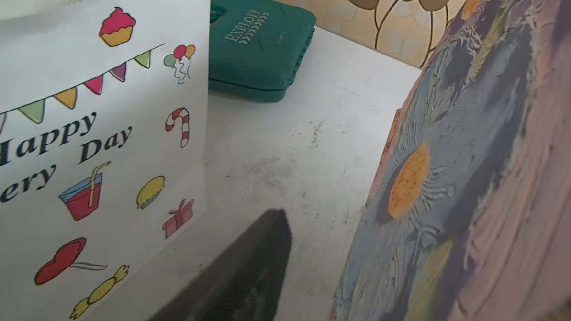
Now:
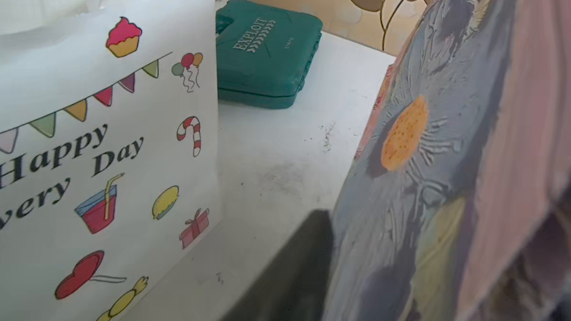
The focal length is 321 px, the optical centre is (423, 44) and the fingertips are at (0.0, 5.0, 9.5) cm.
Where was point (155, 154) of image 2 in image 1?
[142, 144]
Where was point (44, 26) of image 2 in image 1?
[38, 13]
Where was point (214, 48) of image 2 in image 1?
[207, 40]
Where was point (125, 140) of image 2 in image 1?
[113, 129]
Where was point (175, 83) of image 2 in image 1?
[167, 74]
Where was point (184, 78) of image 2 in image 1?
[176, 70]
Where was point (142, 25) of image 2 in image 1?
[136, 16]
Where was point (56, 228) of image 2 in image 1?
[39, 214]
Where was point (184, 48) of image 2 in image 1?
[176, 39]
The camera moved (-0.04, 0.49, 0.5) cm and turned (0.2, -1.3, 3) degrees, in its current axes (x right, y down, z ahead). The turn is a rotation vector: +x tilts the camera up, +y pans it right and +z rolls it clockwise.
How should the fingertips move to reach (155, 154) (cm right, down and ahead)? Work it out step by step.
Same point in image 1: (142, 144)
Lens distortion: small
Without the rotation = (142, 144) rotated by (-0.2, 1.3, -3) degrees = (160, 157)
Shift in x = 160 - 155 = 5 px, too small to triangulate
Depth by eye: about 25.1 cm
Right of the camera: about -21.0 cm
Down from the camera: about 8.0 cm
Offset = (right, down, depth) - fingertips = (-21.0, 8.0, 25.1) - (0.0, 5.0, 9.5) = (-21.0, 3.0, 15.6) cm
If I closed now, would that point be between the fingertips? no
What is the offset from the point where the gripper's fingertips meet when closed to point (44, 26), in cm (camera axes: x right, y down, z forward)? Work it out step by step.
Same point in image 1: (38, 13)
Lens distortion: small
Without the rotation = (38, 13) rotated by (-0.2, 1.3, -3) degrees = (54, 34)
Shift in x = 54 - 44 = 10 px
Pixels from centre = 54 - 423 = -369 px
Depth = (focal length * move right - pixels from centre * move ahead) / shift = (321 * (-0.04) - (-369) * 0.5) / 10 = (-12.84 - (-184.5)) / 10 = 171.66 / 10 = 17.2 cm
Right of the camera = (x - centre x) * depth / focal length = (44 - 423) * 17.2 / 321 = -20.3 cm
Down from the camera = (y - centre y) * depth / focal length = (26 - 44) * 17.2 / 321 = -1.0 cm
Offset = (right, down, depth) - fingertips = (-20.3, -1.0, 17.2) - (0.0, 5.0, 9.5) = (-20.3, -6.0, 7.7) cm
If I closed now, would that point be between the fingertips? no
